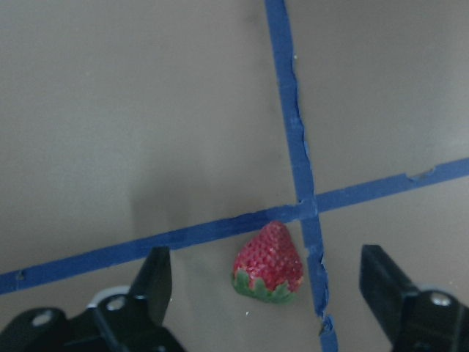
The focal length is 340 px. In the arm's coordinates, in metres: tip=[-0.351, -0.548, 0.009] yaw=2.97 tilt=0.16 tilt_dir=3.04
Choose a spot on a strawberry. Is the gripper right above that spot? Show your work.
Strawberry: at (267, 268)
Where the gripper would land: (265, 258)
Error right in the picture: about -0.001 m
Error up in the picture: about 0.002 m
Picture right, in the arm's axes = (cos(yaw), sin(yaw)) = (cos(2.97), sin(2.97)) = (-0.985, 0.171)
Picture up, in the arm's axes = (-sin(yaw), cos(yaw)) = (-0.171, -0.985)
Move = error right * picture right + error up * picture up = -0.001 * (-0.985, 0.171) + 0.002 * (-0.171, -0.985) = (0.001, -0.002) m
Target = tip + move = (-0.351, -0.548) + (0.001, -0.002) = (-0.350, -0.550) m
Distance to move = sqrt(0.001^2 + (-0.002)^2) = 0.002 m
Lined up (within 0.02 m)? 0.002 < 0.02, so yes
